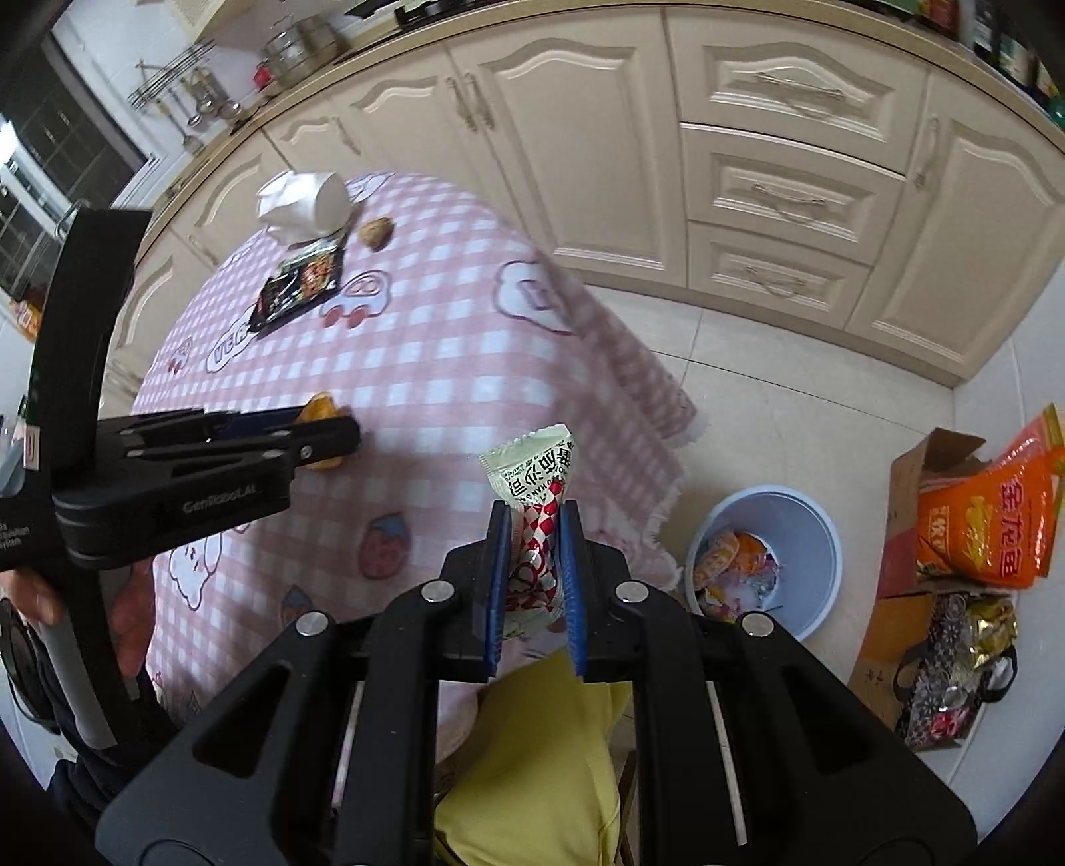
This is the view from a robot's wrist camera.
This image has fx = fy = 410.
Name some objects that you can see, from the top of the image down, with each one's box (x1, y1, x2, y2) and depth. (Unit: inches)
1. black snack packet: [249, 228, 347, 334]; 10.5 in
2. light blue trash bin: [684, 485, 843, 640]; 21.5 in

